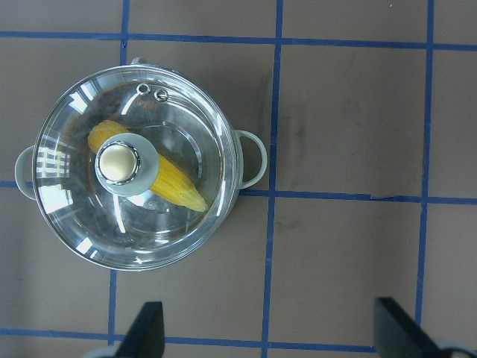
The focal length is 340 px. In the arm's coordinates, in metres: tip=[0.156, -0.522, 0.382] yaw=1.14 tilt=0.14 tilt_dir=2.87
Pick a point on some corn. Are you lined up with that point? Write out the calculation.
Corn: pixel (173, 186)
Spot straight below the gripper: (254, 226)
Error right in the picture: about -0.108 m
Error up in the picture: about 0.064 m
Picture right, in the arm's axes = (cos(yaw), sin(yaw)) = (cos(1.14), sin(1.14)) = (0.418, 0.909)
Picture up, in the arm's axes = (-sin(yaw), cos(yaw)) = (-0.909, 0.418)
Move = error right * picture right + error up * picture up = -0.108 * (0.418, 0.909) + 0.064 * (-0.909, 0.418) = (-0.103, -0.071) m
New position = tip + move = (0.156, -0.522) + (-0.103, -0.071) = (0.053, -0.593) m
Distance to move = sqrt((-0.103)^2 + (-0.071)^2) = 0.125 m
Lined up (within 0.02 m)? 0.125 >= 0.02, so no
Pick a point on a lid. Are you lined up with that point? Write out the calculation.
Lid: pixel (100, 203)
Spot straight below the gripper: (254, 226)
Error right in the picture: about -0.213 m
Error up in the picture: about 0.043 m
Picture right, in the arm's axes = (cos(yaw), sin(yaw)) = (cos(1.14), sin(1.14)) = (0.418, 0.909)
Picture up, in the arm's axes = (-sin(yaw), cos(yaw)) = (-0.909, 0.418)
Move = error right * picture right + error up * picture up = -0.213 * (0.418, 0.909) + 0.043 * (-0.909, 0.418) = (-0.128, -0.176) m
New position = tip + move = (0.156, -0.522) + (-0.128, -0.176) = (0.028, -0.698) m
Distance to move = sqrt((-0.128)^2 + (-0.176)^2) = 0.218 m
Lined up (within 0.02 m)? 0.218 >= 0.02, so no
